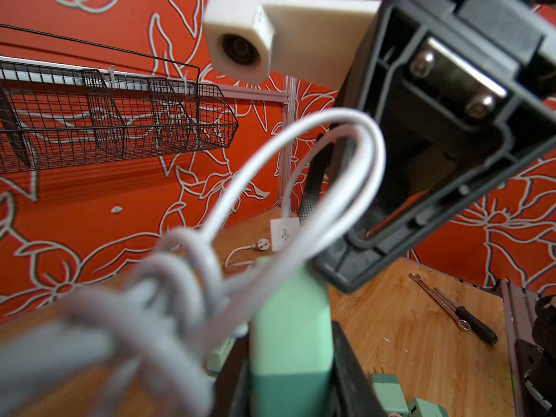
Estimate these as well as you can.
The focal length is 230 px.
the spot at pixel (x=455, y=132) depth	7.4 cm.
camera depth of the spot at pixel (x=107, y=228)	55.1 cm.
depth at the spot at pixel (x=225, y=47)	12.0 cm.
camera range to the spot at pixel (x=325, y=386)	7.0 cm.
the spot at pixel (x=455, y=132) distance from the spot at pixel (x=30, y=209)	63.1 cm.
